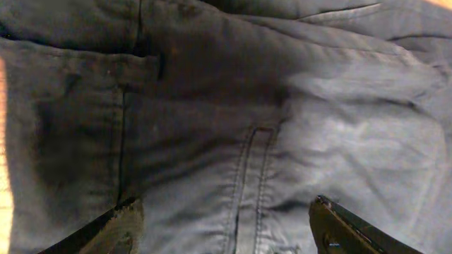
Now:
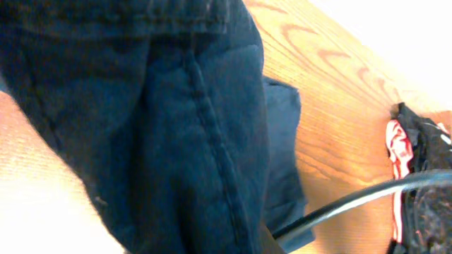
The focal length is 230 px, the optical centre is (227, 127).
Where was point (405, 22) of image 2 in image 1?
out of view
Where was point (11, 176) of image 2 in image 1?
out of view
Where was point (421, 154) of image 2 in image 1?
out of view
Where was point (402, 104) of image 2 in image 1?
out of view
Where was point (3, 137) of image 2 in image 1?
out of view
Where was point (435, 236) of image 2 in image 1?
out of view
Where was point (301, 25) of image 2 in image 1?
out of view
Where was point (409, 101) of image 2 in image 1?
out of view
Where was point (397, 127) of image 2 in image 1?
out of view
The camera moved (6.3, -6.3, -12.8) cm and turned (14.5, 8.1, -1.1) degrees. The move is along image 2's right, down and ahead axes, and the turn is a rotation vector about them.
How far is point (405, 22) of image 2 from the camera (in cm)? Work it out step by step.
Same point in image 1: out of view, so can't triangulate
Estimated depth ~ 47.9 cm
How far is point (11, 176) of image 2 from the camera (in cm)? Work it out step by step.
Same point in image 1: out of view, so can't triangulate
Estimated depth ~ 20.7 cm
